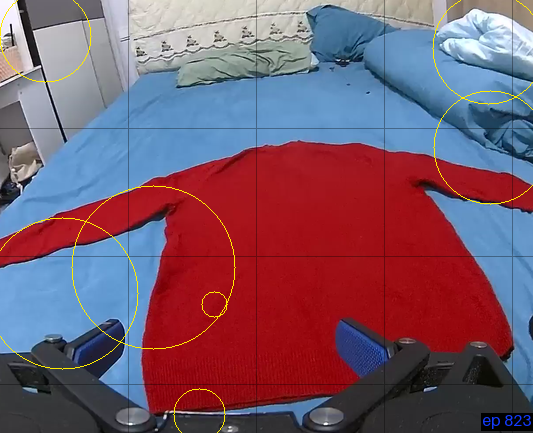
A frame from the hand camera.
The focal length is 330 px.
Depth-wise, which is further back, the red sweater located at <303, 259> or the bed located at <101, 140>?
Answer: the bed
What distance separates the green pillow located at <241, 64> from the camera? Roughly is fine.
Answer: 134 cm
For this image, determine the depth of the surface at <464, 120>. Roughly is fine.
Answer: 69 cm
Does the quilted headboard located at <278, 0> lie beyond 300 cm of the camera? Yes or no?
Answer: no
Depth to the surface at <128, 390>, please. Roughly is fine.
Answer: 28 cm
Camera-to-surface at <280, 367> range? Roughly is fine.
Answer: 30 cm
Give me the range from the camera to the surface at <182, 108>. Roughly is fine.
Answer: 106 cm
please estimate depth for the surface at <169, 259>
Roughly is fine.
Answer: 44 cm
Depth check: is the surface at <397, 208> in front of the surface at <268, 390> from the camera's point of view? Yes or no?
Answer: no
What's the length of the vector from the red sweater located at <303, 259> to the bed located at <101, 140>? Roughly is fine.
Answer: 77 cm
